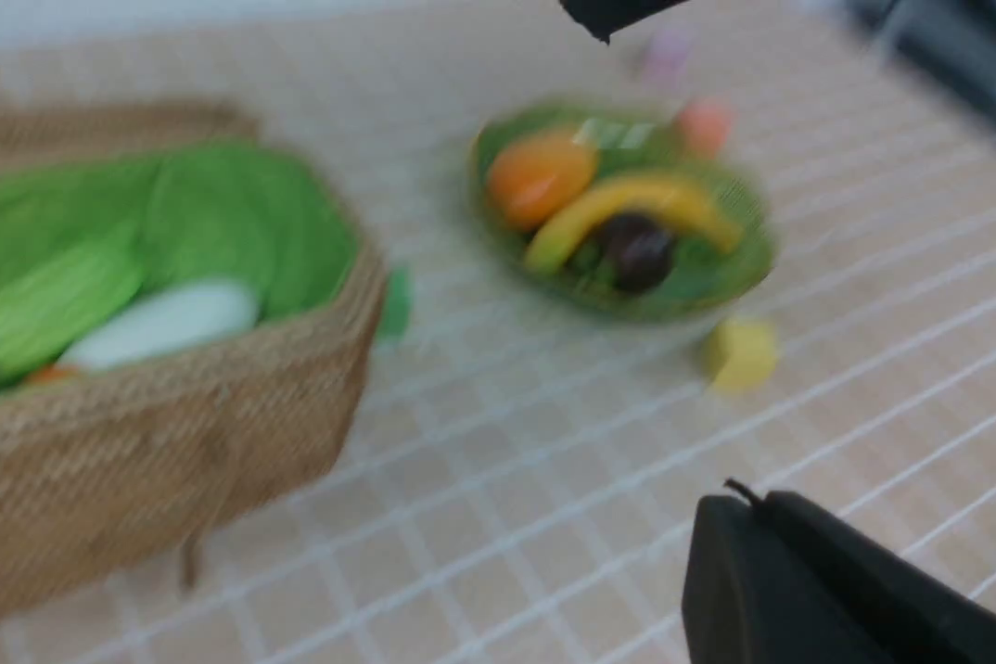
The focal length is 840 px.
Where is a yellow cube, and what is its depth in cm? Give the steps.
Pixel: (742, 341)
Opposite edges: (741, 319), (741, 391)
Size in the image = 391 - 319 = 72 px
Real size ~ 5.1 cm
Depth = focal length * real size / size in the image = 840 * 5.1 / 72 = 59.5 cm
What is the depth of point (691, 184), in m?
0.709
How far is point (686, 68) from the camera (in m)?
0.990
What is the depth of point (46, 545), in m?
0.362
